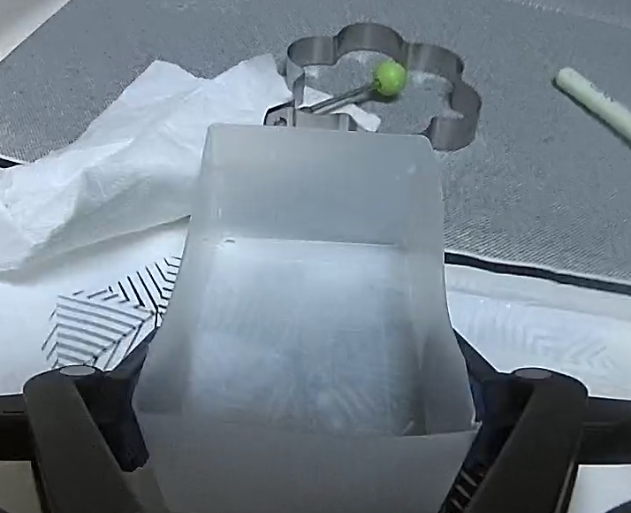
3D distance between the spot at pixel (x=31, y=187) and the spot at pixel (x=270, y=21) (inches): 6.0
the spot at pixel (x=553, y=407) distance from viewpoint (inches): 3.6
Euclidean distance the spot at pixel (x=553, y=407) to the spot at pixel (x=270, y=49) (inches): 9.5
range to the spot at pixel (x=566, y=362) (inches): 7.1
